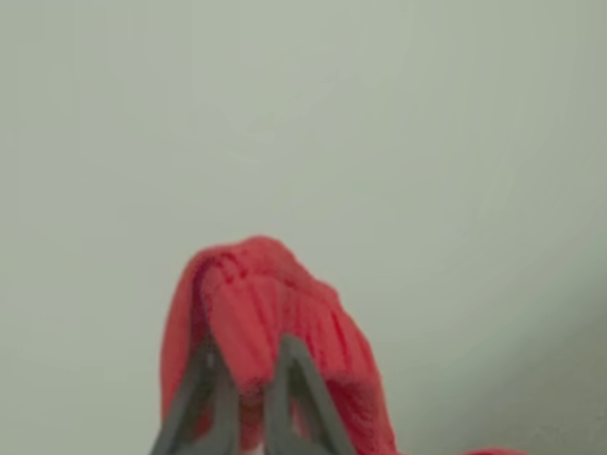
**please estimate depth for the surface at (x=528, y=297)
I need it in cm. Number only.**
109.2

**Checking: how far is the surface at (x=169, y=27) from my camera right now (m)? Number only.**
0.736

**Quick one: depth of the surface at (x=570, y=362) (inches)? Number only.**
29.6

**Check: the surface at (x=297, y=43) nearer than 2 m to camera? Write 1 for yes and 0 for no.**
1

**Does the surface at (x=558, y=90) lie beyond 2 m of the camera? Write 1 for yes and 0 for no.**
0

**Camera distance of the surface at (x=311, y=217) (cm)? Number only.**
85.4

